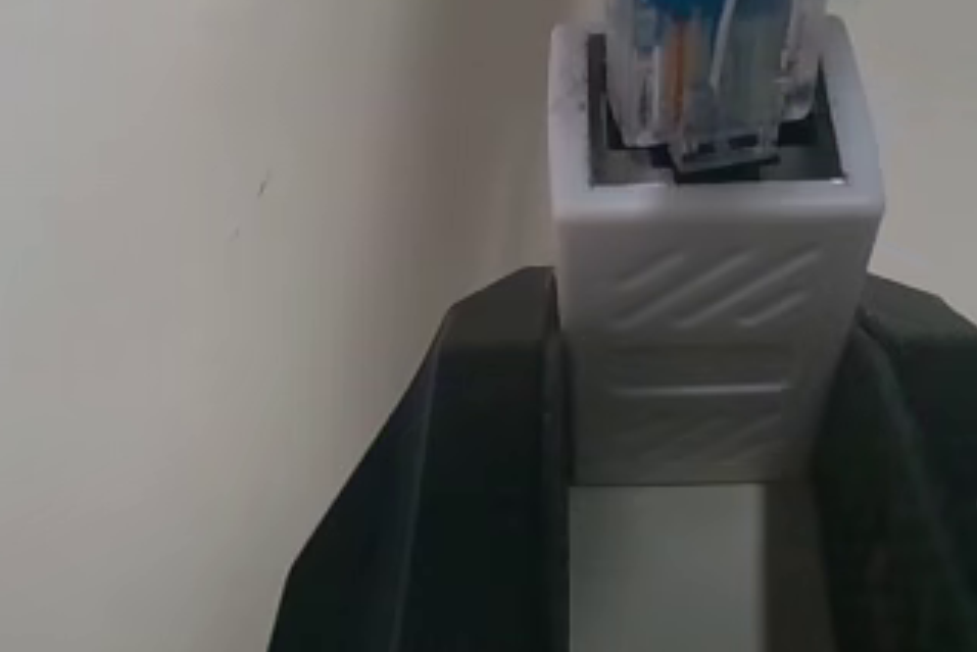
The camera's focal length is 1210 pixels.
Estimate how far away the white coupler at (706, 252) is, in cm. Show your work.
Actual size ≈ 1.9 cm
Opposite edges: (557, 256), (870, 249)
Apparent size = √((870 - 557)² + (256 - 249)²) = 313 px
Distance from the camera = focal length × actual size / apparent size = 1210 × 1.9 / 313 = 7.3 cm
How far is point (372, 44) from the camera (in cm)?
13.5
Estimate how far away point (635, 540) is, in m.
0.10
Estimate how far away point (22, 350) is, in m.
0.11
